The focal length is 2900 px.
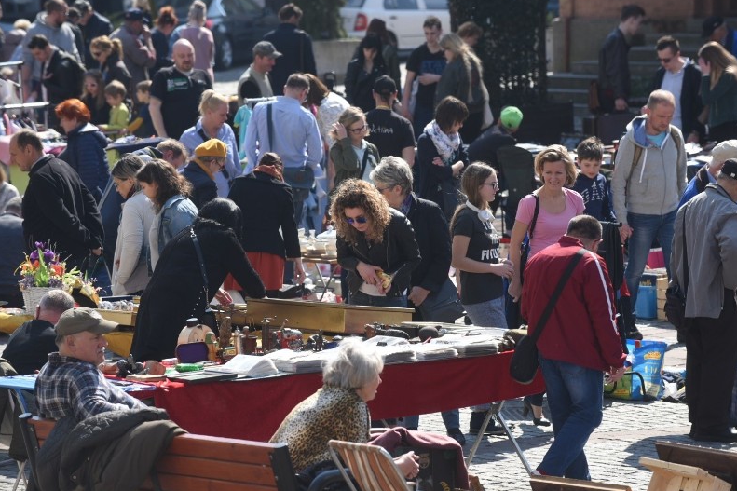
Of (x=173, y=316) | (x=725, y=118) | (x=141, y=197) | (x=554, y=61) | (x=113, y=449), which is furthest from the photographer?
(x=554, y=61)

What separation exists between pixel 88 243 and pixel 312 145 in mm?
5516

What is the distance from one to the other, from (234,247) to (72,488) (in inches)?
173

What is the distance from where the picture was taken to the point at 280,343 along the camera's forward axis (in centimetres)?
1602

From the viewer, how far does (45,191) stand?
2191 centimetres

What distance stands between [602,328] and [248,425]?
6.03 ft

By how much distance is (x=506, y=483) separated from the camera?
52.5ft

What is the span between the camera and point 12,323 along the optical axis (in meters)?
23.1

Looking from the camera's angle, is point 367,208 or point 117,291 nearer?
point 367,208

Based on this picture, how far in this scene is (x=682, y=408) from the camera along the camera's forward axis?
19617 mm

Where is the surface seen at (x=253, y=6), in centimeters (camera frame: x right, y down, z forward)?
(-256, -533, 6470)

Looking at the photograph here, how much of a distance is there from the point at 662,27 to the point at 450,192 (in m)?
18.8

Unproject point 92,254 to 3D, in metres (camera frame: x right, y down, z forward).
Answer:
(-2.19, 0.07, 23.01)

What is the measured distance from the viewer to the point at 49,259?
2076 cm

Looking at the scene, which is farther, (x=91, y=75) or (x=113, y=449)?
(x=91, y=75)

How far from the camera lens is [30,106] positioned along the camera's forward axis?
32.1m

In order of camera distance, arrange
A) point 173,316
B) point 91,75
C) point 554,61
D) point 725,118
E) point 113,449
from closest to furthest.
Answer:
point 113,449 < point 173,316 < point 725,118 < point 91,75 < point 554,61

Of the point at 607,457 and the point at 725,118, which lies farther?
the point at 725,118

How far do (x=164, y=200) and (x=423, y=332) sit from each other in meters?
3.33

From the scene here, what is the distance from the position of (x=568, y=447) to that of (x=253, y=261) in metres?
7.33

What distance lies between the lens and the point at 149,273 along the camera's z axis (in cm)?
2058

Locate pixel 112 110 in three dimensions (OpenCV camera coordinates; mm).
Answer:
(-3102, -1636, 35074)

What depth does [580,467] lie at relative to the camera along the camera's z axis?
15292 millimetres
